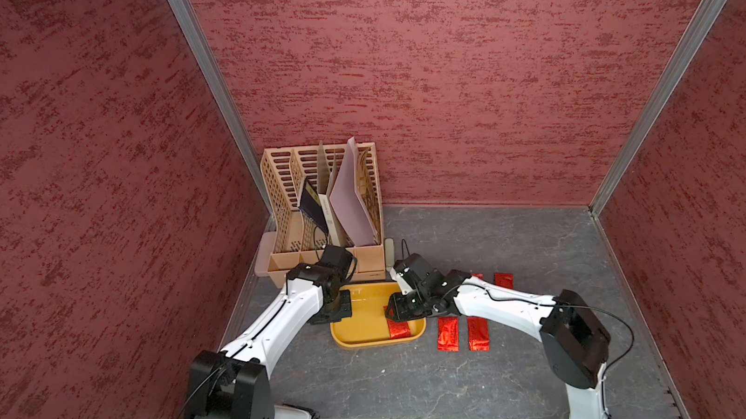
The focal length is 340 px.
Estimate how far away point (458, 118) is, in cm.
99.3
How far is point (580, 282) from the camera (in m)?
1.036
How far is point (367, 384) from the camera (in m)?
0.846
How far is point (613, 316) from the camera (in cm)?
96.9
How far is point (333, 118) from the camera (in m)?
0.999
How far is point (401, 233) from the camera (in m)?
1.158
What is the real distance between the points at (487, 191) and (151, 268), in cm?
98.6
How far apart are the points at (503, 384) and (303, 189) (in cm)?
79.0
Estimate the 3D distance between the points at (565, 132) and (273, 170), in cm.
90.9
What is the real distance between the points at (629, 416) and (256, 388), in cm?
83.5
